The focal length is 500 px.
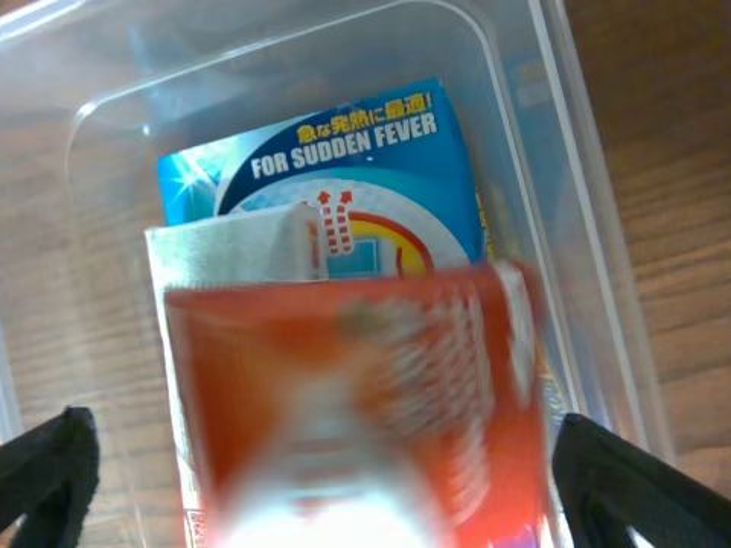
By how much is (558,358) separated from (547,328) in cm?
1.2

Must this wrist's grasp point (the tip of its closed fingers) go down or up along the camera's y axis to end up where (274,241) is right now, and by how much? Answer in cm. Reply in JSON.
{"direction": "up", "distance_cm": 4.4}

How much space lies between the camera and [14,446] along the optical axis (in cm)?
7.1

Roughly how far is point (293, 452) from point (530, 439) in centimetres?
5.7

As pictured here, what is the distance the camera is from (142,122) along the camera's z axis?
0.202m

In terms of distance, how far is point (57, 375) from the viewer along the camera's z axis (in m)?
0.212

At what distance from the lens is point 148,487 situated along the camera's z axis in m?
0.209

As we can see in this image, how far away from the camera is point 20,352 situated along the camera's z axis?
0.214 meters

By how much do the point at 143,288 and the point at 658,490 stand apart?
0.632 ft

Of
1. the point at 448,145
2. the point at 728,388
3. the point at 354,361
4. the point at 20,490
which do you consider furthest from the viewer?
the point at 728,388

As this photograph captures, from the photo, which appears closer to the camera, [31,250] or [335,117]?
[335,117]

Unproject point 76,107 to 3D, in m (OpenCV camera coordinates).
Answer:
(-0.127, -0.073, 0.206)

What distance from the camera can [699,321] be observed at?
181 millimetres

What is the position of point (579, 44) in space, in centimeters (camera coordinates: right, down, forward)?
(7.6, -8.2, 18.2)

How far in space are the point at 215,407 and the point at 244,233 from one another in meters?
0.053

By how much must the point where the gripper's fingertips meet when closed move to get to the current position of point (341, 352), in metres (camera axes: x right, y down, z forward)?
(0.003, -0.017, 0.017)

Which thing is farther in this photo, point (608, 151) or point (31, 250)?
point (31, 250)

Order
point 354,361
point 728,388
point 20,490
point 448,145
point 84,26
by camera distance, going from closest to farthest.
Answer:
point 20,490, point 354,361, point 448,145, point 728,388, point 84,26

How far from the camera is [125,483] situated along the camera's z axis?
0.689 ft

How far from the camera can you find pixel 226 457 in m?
0.114

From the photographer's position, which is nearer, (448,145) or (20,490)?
(20,490)

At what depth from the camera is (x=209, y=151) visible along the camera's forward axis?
167 mm

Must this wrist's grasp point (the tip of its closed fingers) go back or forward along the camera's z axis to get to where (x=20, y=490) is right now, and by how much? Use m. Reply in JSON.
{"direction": "back", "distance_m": 0.026}

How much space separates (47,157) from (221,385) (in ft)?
0.537

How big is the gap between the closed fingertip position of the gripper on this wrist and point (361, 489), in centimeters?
2.4

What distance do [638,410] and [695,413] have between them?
0.018m

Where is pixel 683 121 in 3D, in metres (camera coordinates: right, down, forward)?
(0.109, -0.053, 0.179)
